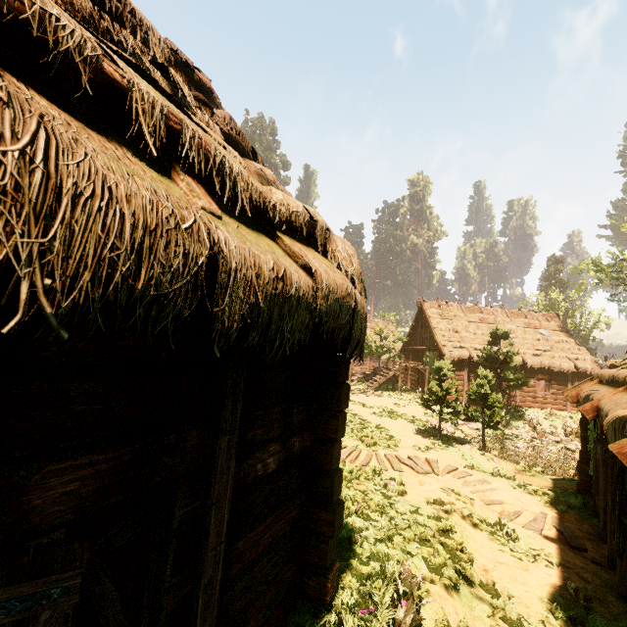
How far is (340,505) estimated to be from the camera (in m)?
3.93

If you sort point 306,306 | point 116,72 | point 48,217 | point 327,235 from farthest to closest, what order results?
1. point 327,235
2. point 306,306
3. point 116,72
4. point 48,217

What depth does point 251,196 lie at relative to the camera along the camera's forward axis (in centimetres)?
219

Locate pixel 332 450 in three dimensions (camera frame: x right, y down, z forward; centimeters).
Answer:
(24, 170, 391)

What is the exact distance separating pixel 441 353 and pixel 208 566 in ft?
74.9

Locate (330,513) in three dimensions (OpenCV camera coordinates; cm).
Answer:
(21, 243, 379)

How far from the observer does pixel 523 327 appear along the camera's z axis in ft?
86.1

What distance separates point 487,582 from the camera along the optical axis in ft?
19.0

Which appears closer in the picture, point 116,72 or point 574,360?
point 116,72

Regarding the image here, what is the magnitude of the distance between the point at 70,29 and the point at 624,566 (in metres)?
10.0

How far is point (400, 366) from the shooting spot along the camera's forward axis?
2419cm

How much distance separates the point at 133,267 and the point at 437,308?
92.7ft

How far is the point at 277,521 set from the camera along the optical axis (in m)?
3.31

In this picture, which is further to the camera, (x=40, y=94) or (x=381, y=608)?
(x=381, y=608)

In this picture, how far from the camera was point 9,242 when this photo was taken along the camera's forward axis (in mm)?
735

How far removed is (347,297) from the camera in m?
2.91

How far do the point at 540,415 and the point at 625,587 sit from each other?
18922mm

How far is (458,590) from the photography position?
524 centimetres

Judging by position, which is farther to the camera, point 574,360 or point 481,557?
point 574,360

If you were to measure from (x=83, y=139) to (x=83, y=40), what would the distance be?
0.57 meters

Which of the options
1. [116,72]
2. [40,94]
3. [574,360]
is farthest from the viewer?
[574,360]

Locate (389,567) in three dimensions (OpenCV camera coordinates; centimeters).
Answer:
(118, 395, 487)

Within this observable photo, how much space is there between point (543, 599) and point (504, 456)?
1138cm
